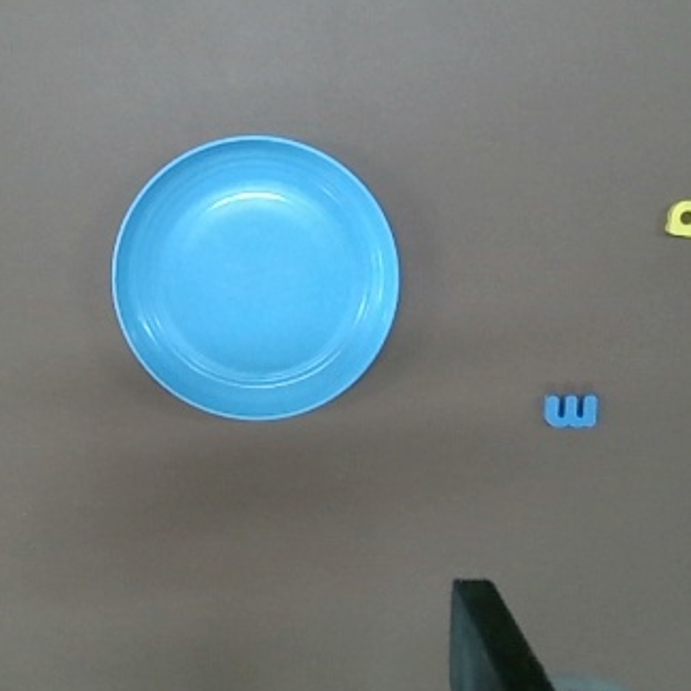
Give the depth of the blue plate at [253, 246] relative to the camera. In this image, the depth of the blue plate at [253, 246] is roughly 581 millimeters.
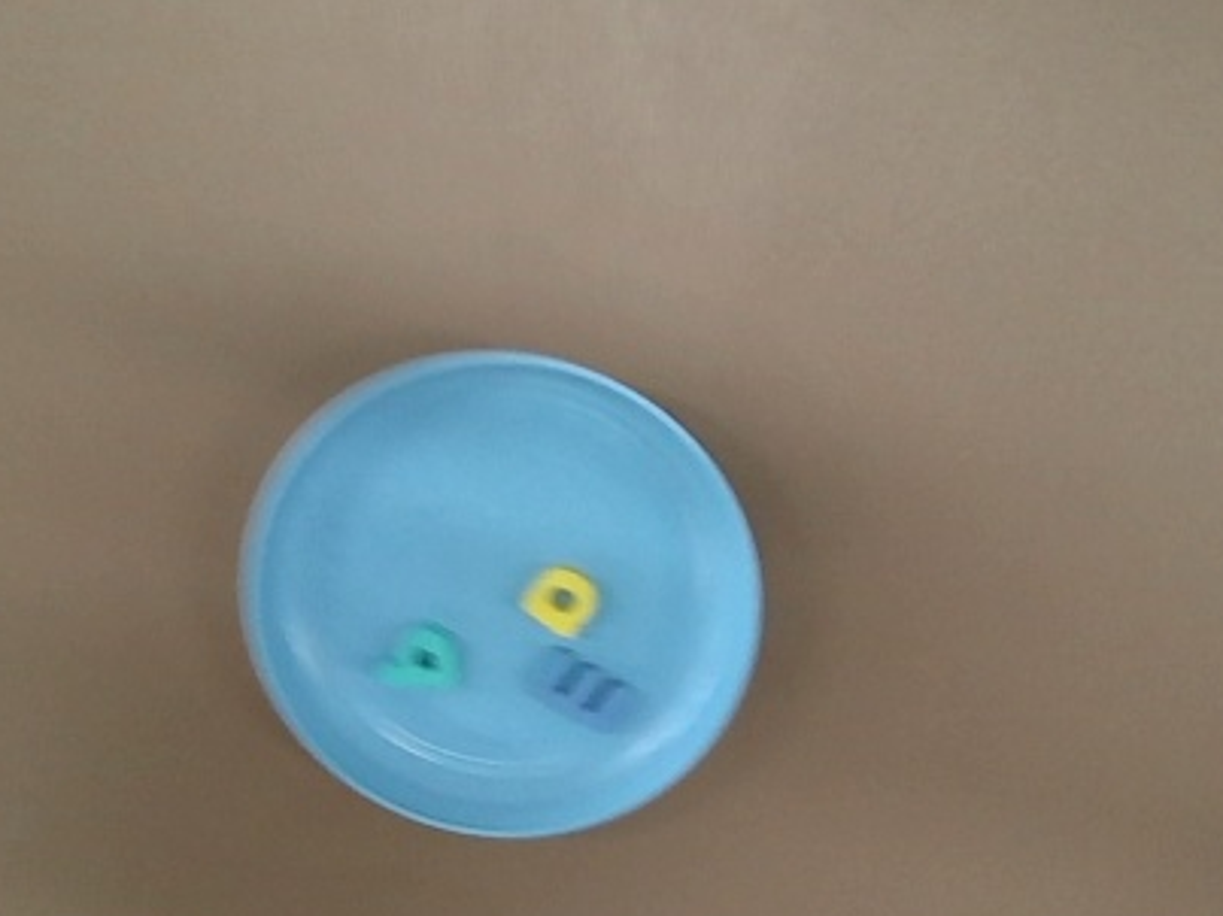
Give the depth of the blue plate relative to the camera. In this image, the depth of the blue plate is roughly 471 millimeters.
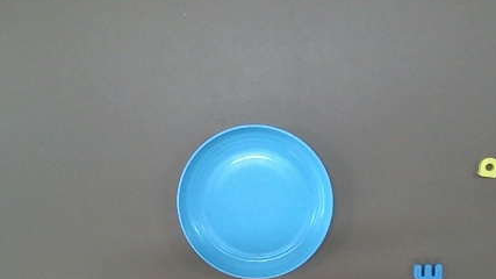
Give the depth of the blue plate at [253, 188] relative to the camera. In this image, the depth of the blue plate at [253, 188] is roughly 587 millimeters.
